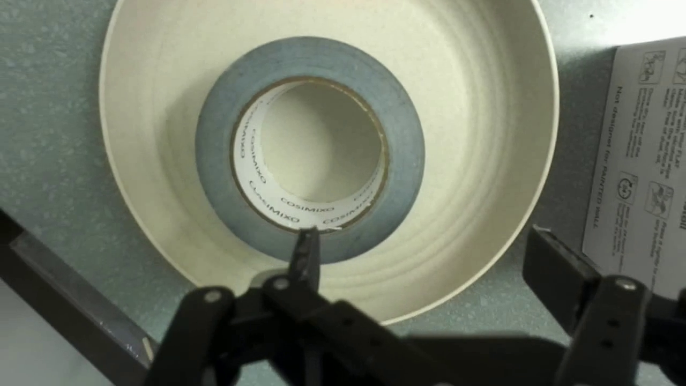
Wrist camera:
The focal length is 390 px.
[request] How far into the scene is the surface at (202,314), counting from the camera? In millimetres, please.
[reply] Its depth is about 101 mm.
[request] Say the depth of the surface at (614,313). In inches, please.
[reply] I'd say 3.7 in.
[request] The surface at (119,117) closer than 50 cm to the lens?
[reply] Yes.
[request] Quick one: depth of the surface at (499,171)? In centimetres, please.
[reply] It's about 23.6 cm away.
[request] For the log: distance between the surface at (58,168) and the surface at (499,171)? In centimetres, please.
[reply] Somewhere around 29.4 cm.
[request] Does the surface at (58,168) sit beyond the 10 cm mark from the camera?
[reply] Yes.
